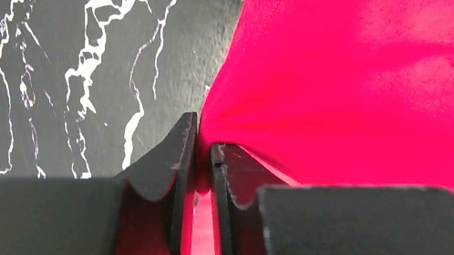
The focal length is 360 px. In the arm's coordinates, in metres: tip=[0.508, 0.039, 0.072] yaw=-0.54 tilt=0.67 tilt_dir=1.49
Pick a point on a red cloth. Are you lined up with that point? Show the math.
Red cloth: at (356, 78)
Spot straight below the gripper: (229, 94)
Gap right in the picture ≈ 0.060 m
Gap up in the picture ≈ 0.014 m
Picture right, in the arm's axes = (cos(yaw), sin(yaw)) = (cos(-0.54), sin(-0.54)) = (0.858, -0.514)
Picture up, in the arm's axes = (-sin(yaw), cos(yaw)) = (0.514, 0.858)
Move = gap right · picture right + gap up · picture up = 0.060 · (0.858, -0.514) + 0.014 · (0.514, 0.858) = (0.059, -0.019) m
New position = tip + move = (0.508, 0.039) + (0.059, -0.019) = (0.567, 0.020) m
Length of the move = √(0.059² + (-0.019)²) = 0.062 m
Lined up (within 0.02 m)? 0.062 ≥ 0.02, so no
